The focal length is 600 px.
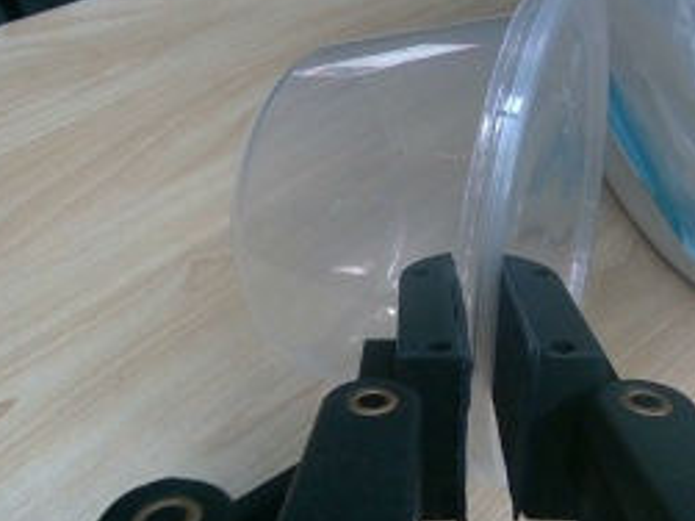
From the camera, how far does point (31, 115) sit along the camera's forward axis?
286 millimetres

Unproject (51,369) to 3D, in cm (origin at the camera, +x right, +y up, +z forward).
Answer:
(-9.6, -3.6, 20.7)

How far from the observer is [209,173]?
0.867 feet

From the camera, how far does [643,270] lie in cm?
23.1

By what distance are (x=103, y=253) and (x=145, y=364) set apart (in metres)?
0.053

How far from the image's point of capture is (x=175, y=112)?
289mm

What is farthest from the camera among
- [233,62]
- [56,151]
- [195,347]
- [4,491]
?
[233,62]

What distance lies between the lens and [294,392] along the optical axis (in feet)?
0.657

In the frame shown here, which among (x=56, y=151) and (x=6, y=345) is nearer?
(x=6, y=345)

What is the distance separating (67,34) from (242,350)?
0.211 meters

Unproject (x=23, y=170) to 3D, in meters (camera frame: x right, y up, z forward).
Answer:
(-0.131, 0.036, 0.264)

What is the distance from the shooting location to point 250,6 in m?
0.345

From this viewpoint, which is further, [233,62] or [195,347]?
[233,62]

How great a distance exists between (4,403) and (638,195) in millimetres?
237

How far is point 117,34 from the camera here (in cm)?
32.5

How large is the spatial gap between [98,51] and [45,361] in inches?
6.89

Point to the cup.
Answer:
(386,192)

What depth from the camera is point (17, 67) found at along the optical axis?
30.6 cm
